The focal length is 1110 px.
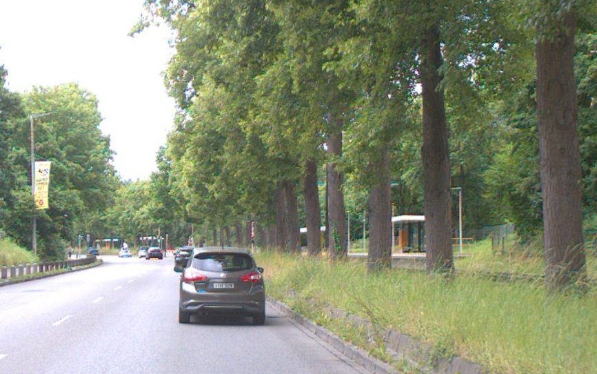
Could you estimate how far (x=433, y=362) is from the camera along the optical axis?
1259 centimetres

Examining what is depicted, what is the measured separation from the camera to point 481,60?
75.3 ft

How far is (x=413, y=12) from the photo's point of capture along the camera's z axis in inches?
810

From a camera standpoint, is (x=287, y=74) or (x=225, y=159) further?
(x=225, y=159)

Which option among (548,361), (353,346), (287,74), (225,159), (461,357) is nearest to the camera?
(548,361)

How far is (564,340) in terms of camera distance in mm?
9551

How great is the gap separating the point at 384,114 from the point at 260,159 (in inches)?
936

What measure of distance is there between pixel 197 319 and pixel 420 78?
6759mm

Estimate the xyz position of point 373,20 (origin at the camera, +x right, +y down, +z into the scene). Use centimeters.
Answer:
(116, -245, 1754)

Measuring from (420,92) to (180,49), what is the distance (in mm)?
8854

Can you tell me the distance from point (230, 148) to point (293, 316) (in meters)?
27.0

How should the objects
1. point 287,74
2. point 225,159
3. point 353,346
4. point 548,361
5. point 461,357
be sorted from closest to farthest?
point 548,361 → point 461,357 → point 353,346 → point 287,74 → point 225,159

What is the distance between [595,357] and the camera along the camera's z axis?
28.2 ft

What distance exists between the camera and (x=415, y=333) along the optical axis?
565 inches

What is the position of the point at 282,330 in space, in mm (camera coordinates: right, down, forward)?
(-279, 2514, 20425)

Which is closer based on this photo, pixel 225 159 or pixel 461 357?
pixel 461 357

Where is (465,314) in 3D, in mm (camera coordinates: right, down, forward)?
(1904, 1390, 12847)

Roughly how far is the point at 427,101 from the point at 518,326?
1269 cm

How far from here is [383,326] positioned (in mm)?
14633

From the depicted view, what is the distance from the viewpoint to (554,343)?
32.4 feet

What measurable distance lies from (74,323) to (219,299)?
2828 mm

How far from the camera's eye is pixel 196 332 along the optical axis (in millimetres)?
19661
